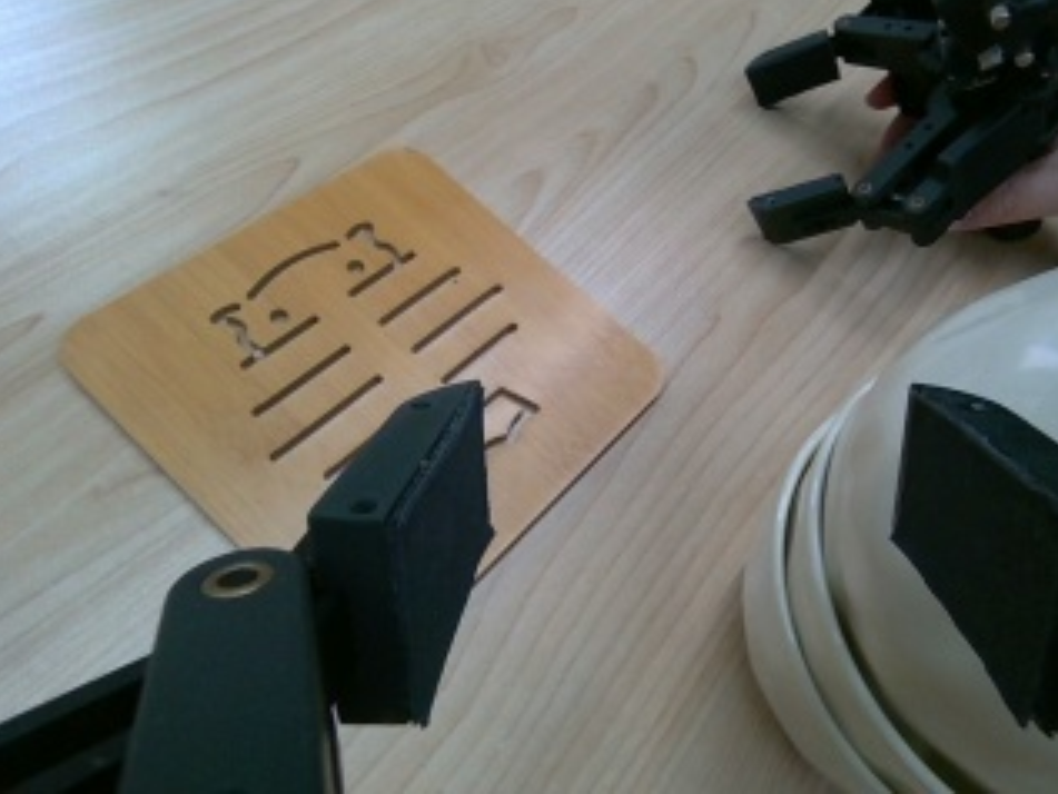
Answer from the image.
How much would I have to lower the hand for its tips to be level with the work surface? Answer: 123 mm
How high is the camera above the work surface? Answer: 221 mm
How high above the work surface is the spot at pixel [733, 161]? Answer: 0 mm
